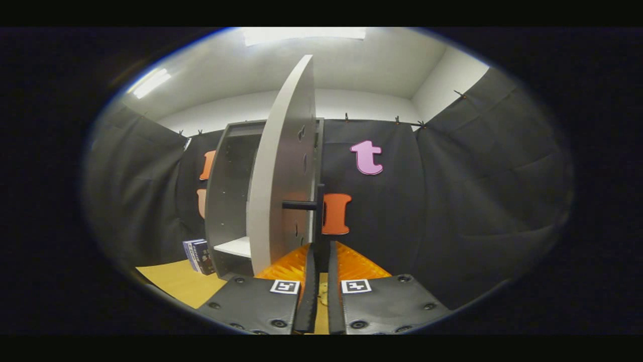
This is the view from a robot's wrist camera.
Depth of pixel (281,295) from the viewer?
63 millimetres
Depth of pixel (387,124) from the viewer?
1151 millimetres
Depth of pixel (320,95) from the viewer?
1918 millimetres
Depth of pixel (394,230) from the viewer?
1003 millimetres
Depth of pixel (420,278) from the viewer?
881 millimetres
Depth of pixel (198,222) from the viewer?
1070 millimetres
